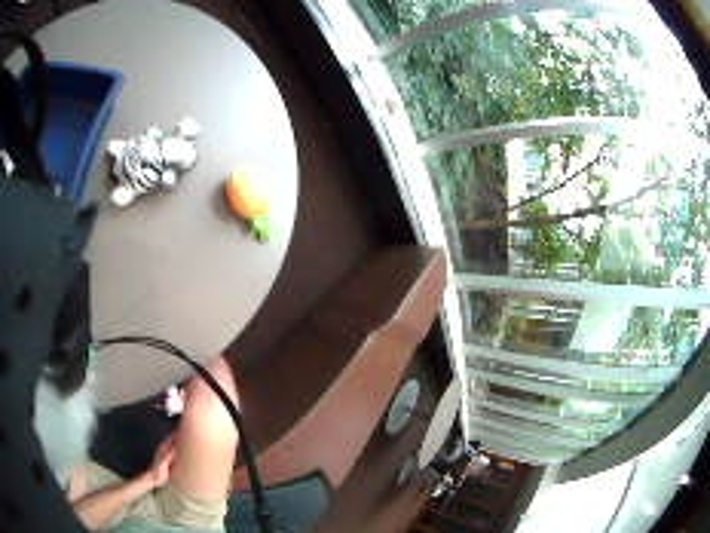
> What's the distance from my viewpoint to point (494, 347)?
From the lens, point (494, 347) is about 2181 millimetres away.
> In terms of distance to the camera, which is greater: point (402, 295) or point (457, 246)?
Between point (402, 295) and point (457, 246), the object deeper in the scene is point (457, 246).
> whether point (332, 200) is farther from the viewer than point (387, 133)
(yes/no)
Yes
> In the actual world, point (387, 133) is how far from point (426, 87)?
Straight-line distance, point (387, 133) to point (426, 87): 408 millimetres.
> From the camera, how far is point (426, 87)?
Point (426, 87) lies at roughly 1075 millimetres from the camera.
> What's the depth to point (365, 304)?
Point (365, 304) has a depth from the camera of 1077 millimetres.
